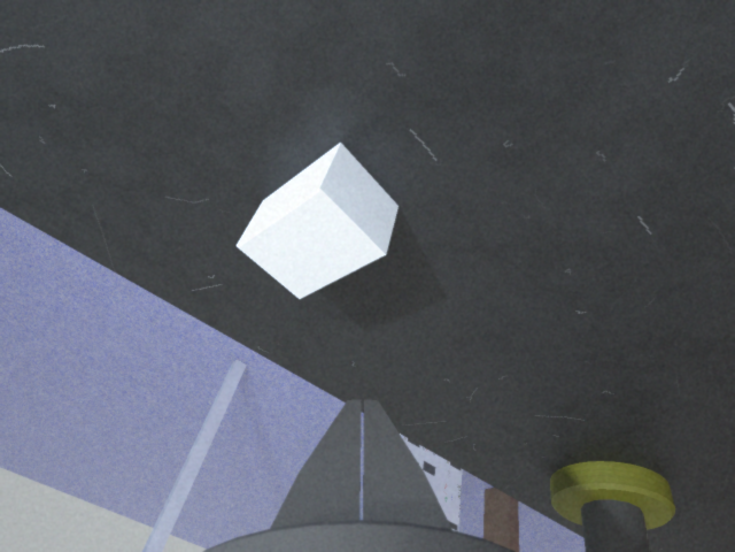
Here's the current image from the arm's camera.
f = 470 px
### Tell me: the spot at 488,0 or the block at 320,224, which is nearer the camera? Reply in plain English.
the spot at 488,0

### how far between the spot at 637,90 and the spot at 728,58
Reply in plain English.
I get 2.8 cm.

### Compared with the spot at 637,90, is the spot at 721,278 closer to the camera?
no

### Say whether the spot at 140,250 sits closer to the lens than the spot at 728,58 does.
no

